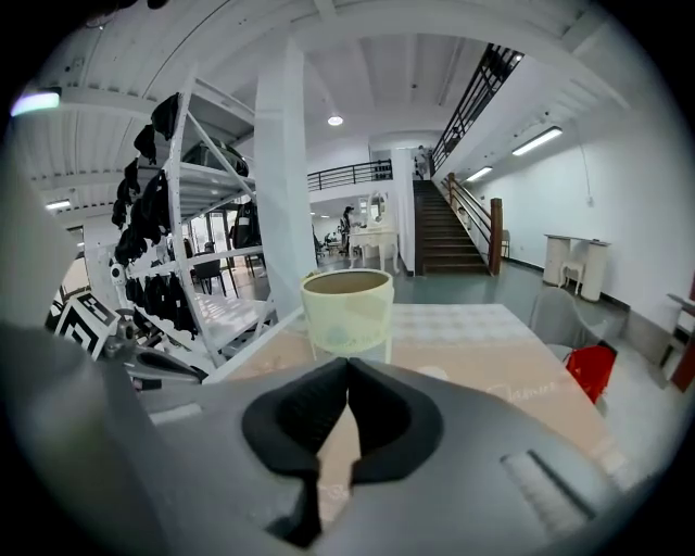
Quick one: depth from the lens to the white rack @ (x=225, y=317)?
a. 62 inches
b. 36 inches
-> b. 36 inches
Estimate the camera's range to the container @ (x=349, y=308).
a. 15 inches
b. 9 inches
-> b. 9 inches
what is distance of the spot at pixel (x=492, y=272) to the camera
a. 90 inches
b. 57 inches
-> a. 90 inches
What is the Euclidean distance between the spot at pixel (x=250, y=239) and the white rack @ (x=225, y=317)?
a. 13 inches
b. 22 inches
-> b. 22 inches
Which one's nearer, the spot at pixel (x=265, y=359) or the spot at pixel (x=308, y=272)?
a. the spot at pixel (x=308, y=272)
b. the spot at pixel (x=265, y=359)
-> b. the spot at pixel (x=265, y=359)
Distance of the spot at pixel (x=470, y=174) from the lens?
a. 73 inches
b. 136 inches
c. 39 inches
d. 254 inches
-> b. 136 inches
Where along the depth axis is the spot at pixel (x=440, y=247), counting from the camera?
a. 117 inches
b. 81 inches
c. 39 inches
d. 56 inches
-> a. 117 inches
